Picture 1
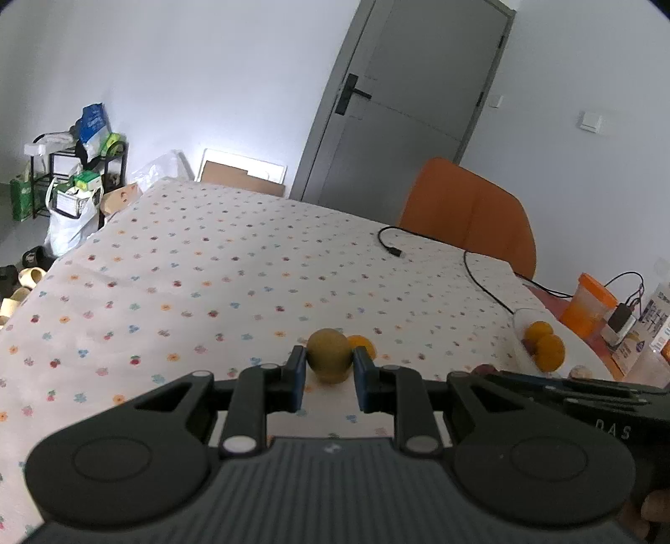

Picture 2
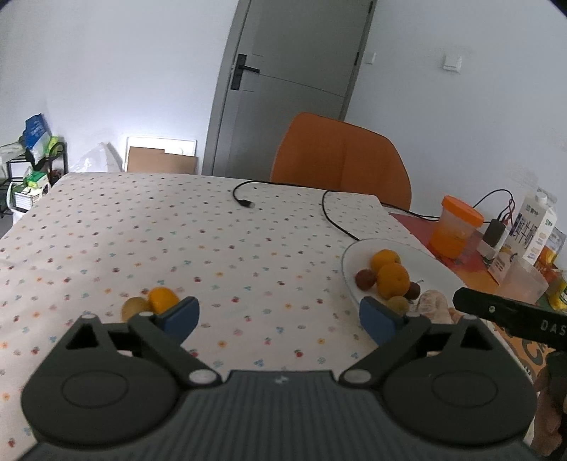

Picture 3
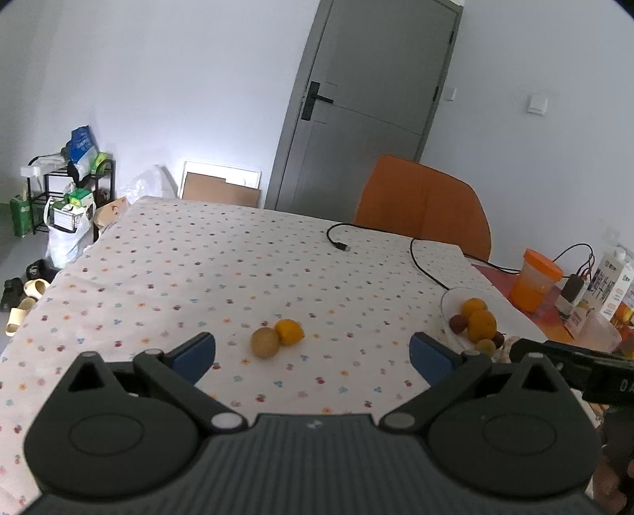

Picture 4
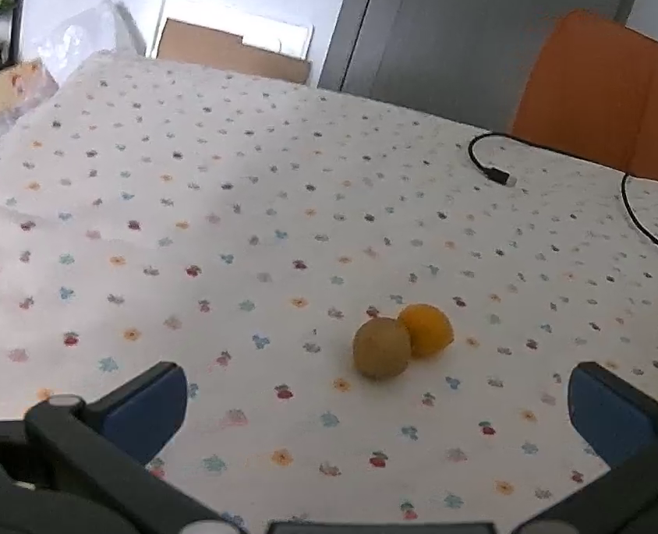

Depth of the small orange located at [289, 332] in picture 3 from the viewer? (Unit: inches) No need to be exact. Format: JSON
{"result_in": 10}

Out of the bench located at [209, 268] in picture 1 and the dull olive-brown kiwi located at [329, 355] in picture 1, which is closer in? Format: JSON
{"result": "dull olive-brown kiwi"}

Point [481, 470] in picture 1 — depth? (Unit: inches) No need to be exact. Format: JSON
{"result_in": 2}

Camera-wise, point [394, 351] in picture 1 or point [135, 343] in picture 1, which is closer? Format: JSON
{"result": "point [135, 343] in picture 1"}

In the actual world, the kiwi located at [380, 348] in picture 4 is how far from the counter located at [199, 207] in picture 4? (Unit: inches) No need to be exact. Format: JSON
{"result_in": 5}

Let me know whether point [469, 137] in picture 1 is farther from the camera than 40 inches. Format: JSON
{"result": true}

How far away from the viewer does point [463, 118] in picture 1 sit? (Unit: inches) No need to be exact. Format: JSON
{"result_in": 60}

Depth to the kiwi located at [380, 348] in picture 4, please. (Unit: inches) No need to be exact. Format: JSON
{"result_in": 9}

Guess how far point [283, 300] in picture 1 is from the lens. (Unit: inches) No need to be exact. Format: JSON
{"result_in": 10}

